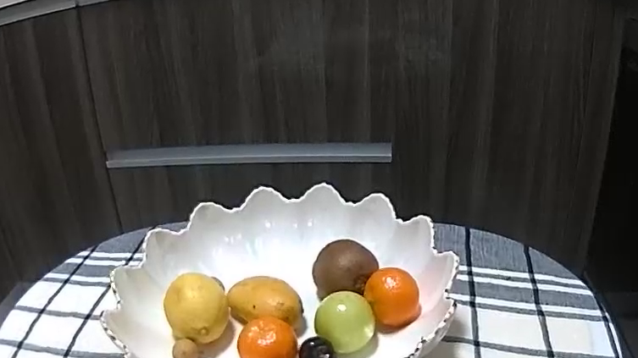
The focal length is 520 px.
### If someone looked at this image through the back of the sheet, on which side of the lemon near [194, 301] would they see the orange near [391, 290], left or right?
left

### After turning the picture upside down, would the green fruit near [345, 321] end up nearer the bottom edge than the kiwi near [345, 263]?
no

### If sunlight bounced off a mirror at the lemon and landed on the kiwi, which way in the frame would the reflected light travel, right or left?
right

